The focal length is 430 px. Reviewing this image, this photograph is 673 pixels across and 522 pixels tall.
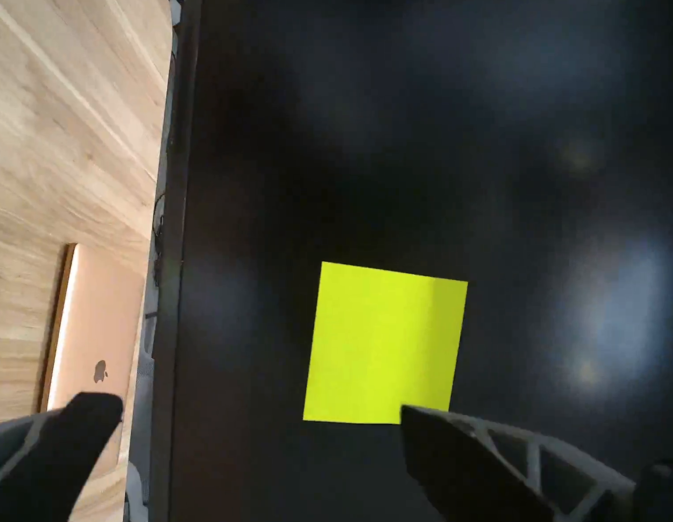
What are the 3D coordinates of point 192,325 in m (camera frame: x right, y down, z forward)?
(-0.081, 0.036, 0.234)

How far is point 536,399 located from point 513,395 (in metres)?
0.01

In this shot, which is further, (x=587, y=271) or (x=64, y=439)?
(x=587, y=271)

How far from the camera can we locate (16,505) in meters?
0.06

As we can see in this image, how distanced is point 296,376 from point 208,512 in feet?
0.33

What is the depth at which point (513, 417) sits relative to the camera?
8.63 inches

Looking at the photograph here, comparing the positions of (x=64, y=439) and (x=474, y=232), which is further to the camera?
(x=474, y=232)

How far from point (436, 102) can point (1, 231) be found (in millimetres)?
383

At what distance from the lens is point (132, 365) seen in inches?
24.54

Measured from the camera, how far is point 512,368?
22.1 centimetres

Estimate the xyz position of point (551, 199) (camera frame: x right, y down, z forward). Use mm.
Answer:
(108, -31, 224)

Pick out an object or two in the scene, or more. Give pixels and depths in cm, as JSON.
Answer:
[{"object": "gold laptop", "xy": [96, 348], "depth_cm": 50.4}, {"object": "neon yellow-green sticky note", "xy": [385, 344], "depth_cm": 21.7}, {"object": "wide curved black monitor", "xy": [493, 106], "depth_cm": 22.9}]

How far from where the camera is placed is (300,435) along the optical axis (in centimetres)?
22.6

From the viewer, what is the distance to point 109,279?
1.732 ft

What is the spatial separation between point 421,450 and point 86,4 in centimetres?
58.8

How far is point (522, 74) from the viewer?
0.23 metres

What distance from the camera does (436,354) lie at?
0.22 meters
